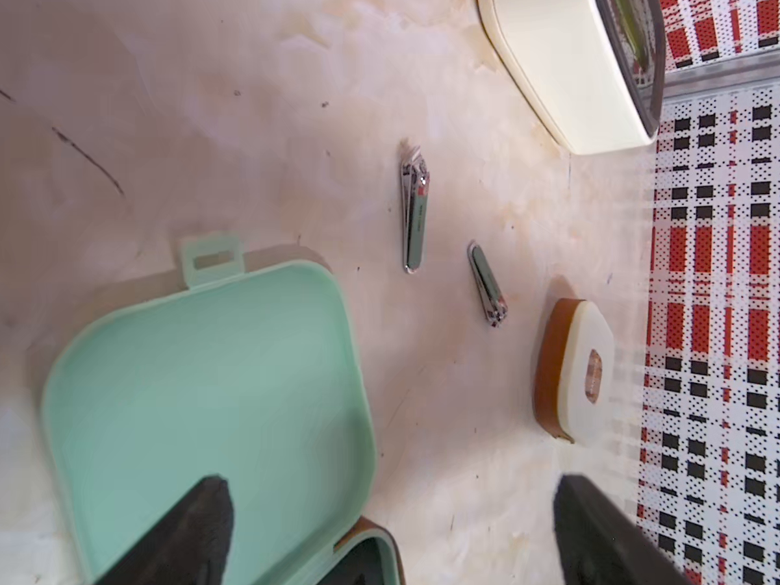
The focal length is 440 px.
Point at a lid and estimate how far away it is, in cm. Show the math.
Position in the image: (209, 382)
Opposite edges: (58, 479), (366, 402)
Apparent size = sqrt((366 - 58)^2 + (479 - 402)^2) = 317 px
Real size ≈ 11.5 cm
Depth = focal length * real size / apparent size = 440 * 11.5 / 317 = 16.0 cm
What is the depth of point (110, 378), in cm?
12.8
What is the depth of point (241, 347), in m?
0.16
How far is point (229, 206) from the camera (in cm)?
15.5
